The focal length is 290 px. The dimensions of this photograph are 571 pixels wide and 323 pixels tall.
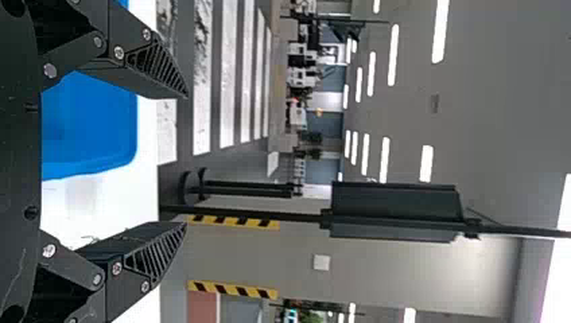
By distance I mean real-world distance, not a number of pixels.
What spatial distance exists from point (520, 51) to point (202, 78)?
273.1 cm

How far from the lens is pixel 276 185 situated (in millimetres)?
2604

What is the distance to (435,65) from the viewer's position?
413.0 centimetres

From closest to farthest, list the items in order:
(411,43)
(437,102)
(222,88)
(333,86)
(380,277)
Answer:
1. (380,277)
2. (222,88)
3. (437,102)
4. (411,43)
5. (333,86)

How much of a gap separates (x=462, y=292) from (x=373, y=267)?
728 millimetres

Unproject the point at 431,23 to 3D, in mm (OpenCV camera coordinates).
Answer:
(2194, -2066, 4354)

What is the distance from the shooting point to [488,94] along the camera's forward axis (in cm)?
282.3

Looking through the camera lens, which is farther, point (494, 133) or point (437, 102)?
point (437, 102)

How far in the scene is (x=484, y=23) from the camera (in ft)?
9.72

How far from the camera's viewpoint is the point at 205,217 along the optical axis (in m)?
2.44

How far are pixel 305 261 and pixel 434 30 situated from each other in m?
3.90

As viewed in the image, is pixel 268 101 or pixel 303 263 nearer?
pixel 303 263

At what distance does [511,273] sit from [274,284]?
187.6 centimetres

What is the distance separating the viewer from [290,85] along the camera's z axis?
30.082 ft

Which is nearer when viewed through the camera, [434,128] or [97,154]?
[97,154]

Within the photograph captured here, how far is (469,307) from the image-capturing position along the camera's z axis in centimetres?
231.6

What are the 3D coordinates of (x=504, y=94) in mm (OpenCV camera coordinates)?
(1951, -587, 2579)

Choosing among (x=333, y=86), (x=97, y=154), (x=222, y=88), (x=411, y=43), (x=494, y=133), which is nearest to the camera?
(x=97, y=154)

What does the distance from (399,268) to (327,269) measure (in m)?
0.57

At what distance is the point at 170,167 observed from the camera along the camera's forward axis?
2.16 m

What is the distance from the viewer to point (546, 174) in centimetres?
205.7

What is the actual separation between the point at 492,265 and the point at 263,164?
14.971 ft

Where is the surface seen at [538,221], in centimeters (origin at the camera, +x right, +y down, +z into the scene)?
(183.3, 44.5, 209.9)
